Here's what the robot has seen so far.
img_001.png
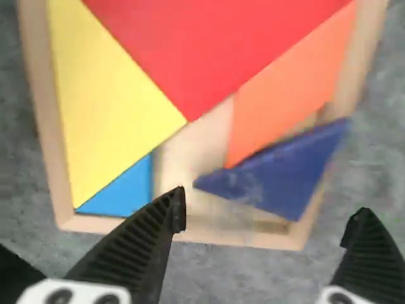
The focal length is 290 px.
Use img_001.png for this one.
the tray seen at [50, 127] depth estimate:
12.7 cm
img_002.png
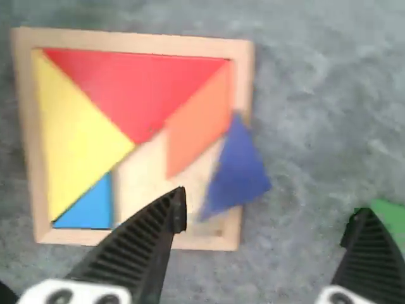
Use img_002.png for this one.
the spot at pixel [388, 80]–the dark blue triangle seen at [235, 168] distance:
10.4 cm
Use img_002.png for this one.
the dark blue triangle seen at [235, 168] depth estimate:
17.4 cm
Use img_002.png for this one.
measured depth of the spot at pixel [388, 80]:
16.9 cm
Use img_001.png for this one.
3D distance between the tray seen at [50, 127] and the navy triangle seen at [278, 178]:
10.3 cm
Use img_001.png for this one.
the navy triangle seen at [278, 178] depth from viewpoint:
12.9 cm
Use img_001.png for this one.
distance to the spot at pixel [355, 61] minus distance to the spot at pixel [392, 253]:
2.1 cm
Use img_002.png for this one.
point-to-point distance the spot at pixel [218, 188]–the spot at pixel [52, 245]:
11.6 cm
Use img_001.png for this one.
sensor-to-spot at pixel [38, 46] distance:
11.2 cm
